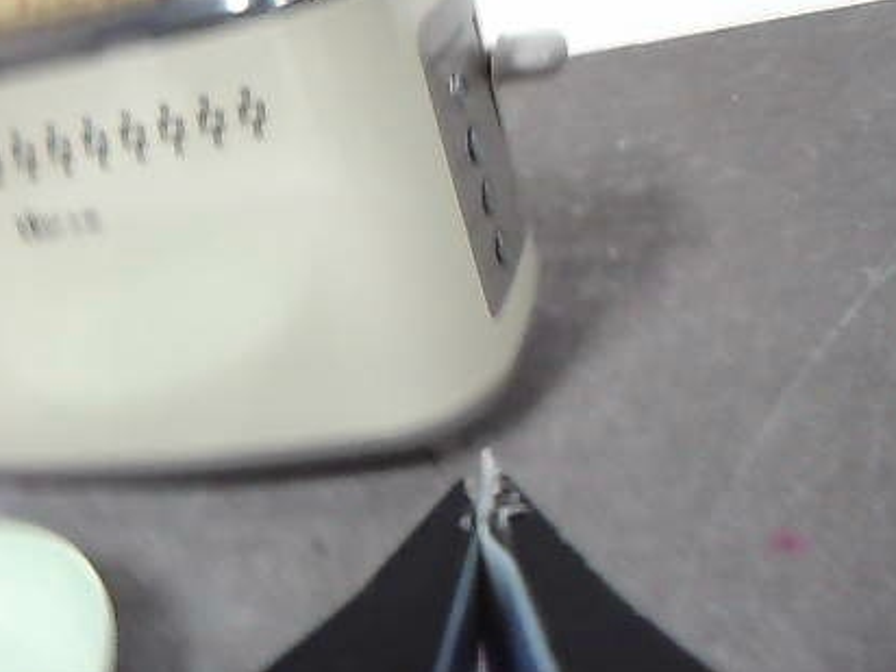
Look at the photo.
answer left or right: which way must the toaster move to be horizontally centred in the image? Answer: right
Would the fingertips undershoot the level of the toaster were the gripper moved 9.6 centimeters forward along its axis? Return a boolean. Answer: true
